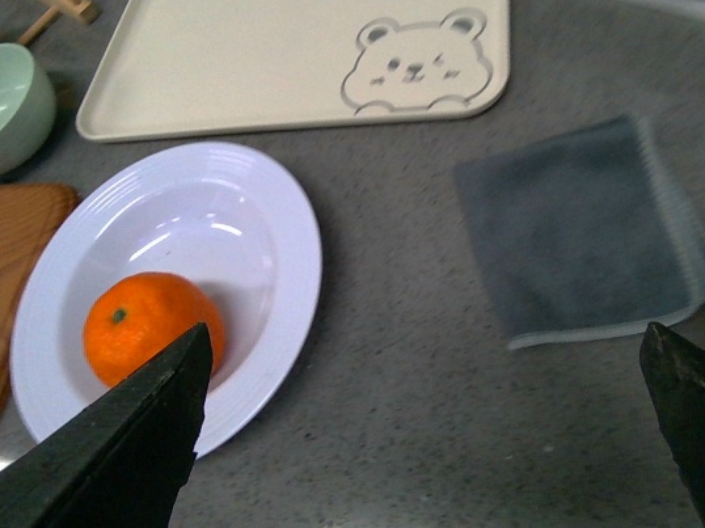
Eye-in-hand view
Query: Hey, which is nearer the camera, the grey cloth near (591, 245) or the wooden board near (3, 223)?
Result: The nearer one is the grey cloth.
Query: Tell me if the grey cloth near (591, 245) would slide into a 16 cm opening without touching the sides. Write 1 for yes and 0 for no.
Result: 1
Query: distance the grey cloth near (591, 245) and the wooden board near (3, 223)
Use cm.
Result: 45 cm or so.
